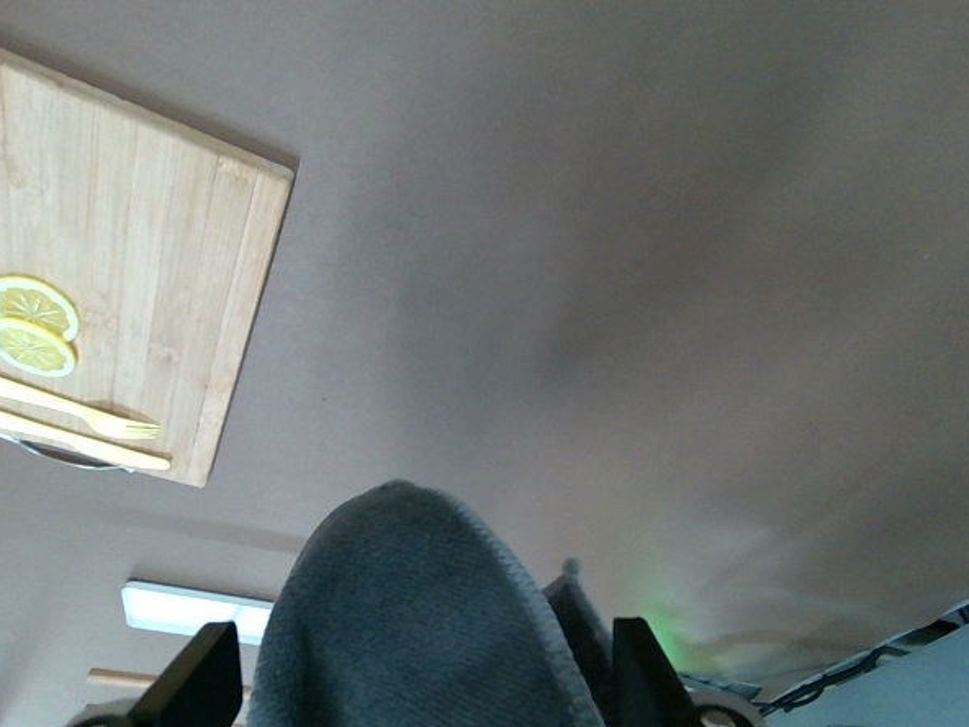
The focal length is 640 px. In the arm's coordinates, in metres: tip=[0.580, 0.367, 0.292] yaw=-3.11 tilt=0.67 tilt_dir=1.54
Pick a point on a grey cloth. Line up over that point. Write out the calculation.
Grey cloth: at (419, 657)
Where the gripper would land: (469, 147)
Offset right in the picture ≈ -0.004 m
Offset up in the picture ≈ -0.019 m
Picture right, in the arm's axes = (cos(yaw), sin(yaw)) = (cos(-3.11), sin(-3.11)) = (-1.000, -0.032)
Picture up, in the arm's axes = (-sin(yaw), cos(yaw)) = (0.032, -1.000)
Move = offset right × picture right + offset up × picture up = -0.004 × (-1.000, -0.032) + (-0.019) × (0.032, -1.000) = (0.003, 0.019) m
Target = tip + move = (0.580, 0.367) + (0.003, 0.019) = (0.583, 0.386) m
Length of the move = √(0.003² + 0.019²) = 0.019 m
Lined up before the move (within 0.02 m)? 0.019 < 0.02, so yes
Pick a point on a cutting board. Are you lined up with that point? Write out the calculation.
Cutting board: at (108, 246)
Where the gripper would land: (469, 147)
Offset right in the picture ≈ -0.231 m
Offset up in the picture ≈ -0.056 m
Picture right, in the arm's axes = (cos(yaw), sin(yaw)) = (cos(-3.11), sin(-3.11)) = (-1.000, -0.032)
Picture up, in the arm's axes = (-sin(yaw), cos(yaw)) = (0.032, -1.000)
Move = offset right × picture right + offset up × picture up = -0.231 × (-1.000, -0.032) + (-0.056) × (0.032, -1.000) = (0.229, 0.063) m
Target = tip + move = (0.580, 0.367) + (0.229, 0.063) = (0.809, 0.430) m
Length of the move = √(0.229² + 0.063²) = 0.238 m
Lined up (within 0.02 m)? 0.238 ≥ 0.02, so no
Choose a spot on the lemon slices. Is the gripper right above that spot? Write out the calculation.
Lemon slices: at (28, 329)
Where the gripper would land: (469, 147)
Offset right in the picture ≈ -0.317 m
Offset up in the picture ≈ -0.123 m
Picture right, in the arm's axes = (cos(yaw), sin(yaw)) = (cos(-3.11), sin(-3.11)) = (-1.000, -0.032)
Picture up, in the arm's axes = (-sin(yaw), cos(yaw)) = (0.032, -1.000)
Move = offset right × picture right + offset up × picture up = -0.317 × (-1.000, -0.032) + (-0.123) × (0.032, -1.000) = (0.313, 0.133) m
Target = tip + move = (0.580, 0.367) + (0.313, 0.133) = (0.893, 0.500) m
Length of the move = √(0.313² + 0.133²) = 0.340 m
Lined up (within 0.02 m)? 0.340 ≥ 0.02, so no
